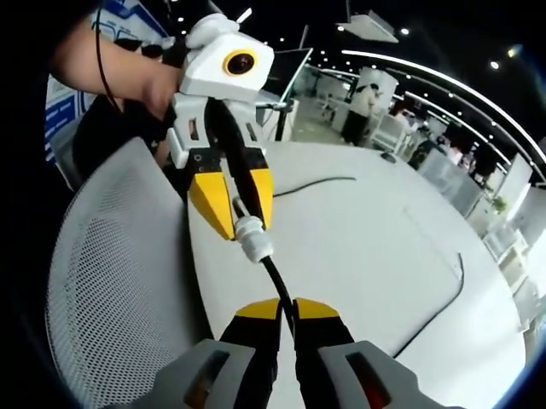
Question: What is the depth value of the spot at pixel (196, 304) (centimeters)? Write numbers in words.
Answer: Twenty-one centimetres.

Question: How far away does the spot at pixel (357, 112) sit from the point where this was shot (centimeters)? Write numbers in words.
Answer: Three hundred four centimetres.

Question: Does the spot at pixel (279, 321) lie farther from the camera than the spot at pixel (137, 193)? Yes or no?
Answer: No.

